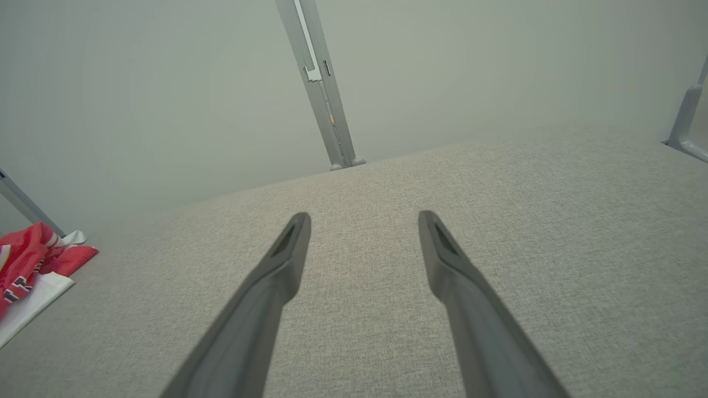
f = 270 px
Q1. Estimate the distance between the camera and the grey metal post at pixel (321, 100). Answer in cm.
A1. 68.7

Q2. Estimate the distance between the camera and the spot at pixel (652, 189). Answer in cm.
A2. 25.6

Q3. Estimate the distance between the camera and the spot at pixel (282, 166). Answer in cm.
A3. 78.4

